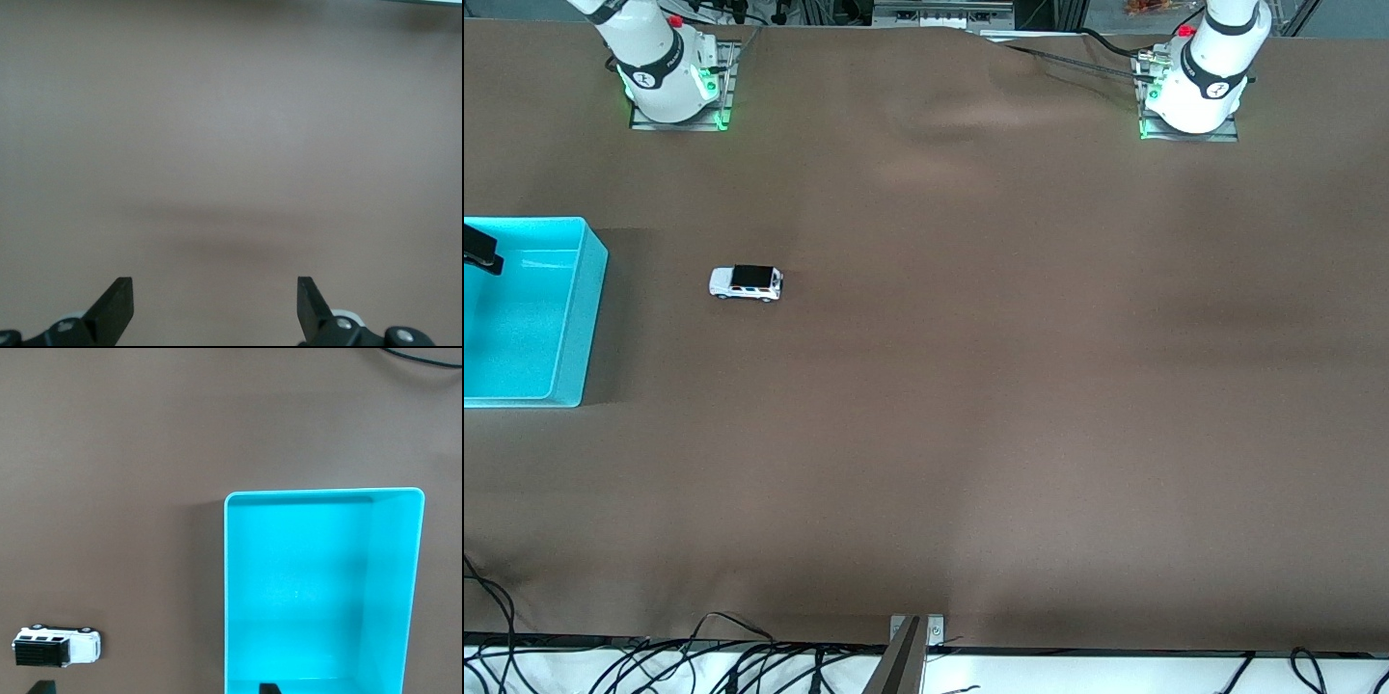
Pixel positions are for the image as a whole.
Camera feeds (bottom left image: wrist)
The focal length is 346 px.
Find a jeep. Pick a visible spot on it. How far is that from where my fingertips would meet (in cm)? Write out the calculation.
Where the fingertips would meet: at (160, 688), depth: about 16.4 cm
Jeep: at (59, 647), depth: about 51.2 cm
Ahead = object depth - fingertip depth = 51.2 - 16.4 = 34.8 cm
Right of the fingertips: about -17.4 cm
Down from the fingertips: about 6.5 cm
Distance = sqrt(ahead^2 + right^2 + down^2) = sqrt(34.8^2 + (-17.4)^2 + 6.5^2) = 39.4 cm
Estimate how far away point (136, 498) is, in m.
0.514
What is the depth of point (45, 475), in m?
0.509
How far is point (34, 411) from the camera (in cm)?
49.1
